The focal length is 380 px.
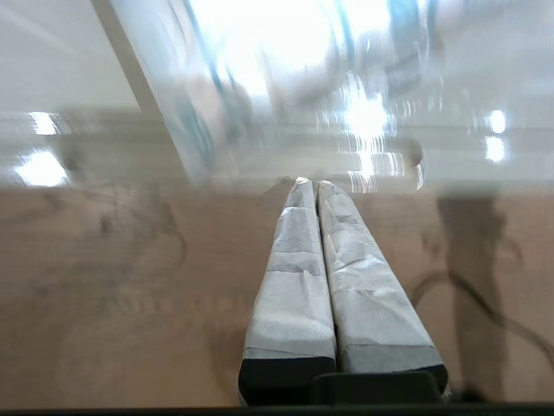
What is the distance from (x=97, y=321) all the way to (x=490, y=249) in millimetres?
833

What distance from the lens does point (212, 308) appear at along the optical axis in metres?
0.766

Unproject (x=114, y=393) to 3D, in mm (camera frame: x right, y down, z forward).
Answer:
(-339, 386, 775)

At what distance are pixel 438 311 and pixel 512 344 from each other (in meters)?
0.203

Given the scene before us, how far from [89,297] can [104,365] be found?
147 millimetres

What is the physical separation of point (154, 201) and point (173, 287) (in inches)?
6.91

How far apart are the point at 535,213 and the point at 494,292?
19.1 centimetres

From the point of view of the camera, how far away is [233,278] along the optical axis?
76.0cm

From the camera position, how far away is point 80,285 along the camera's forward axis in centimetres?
73.9

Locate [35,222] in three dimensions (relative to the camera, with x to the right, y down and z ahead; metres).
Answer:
(-0.462, 0.028, 0.718)

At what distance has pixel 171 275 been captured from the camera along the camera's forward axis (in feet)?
2.462

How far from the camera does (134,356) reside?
76.7cm

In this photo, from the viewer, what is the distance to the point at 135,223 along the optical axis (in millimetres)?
731

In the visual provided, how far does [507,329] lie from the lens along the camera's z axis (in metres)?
0.828

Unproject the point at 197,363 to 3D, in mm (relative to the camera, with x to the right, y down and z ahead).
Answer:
(-166, 324, 780)

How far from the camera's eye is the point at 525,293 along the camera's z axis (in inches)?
32.23

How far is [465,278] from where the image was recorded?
31.55 inches

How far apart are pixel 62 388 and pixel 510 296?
3.200ft
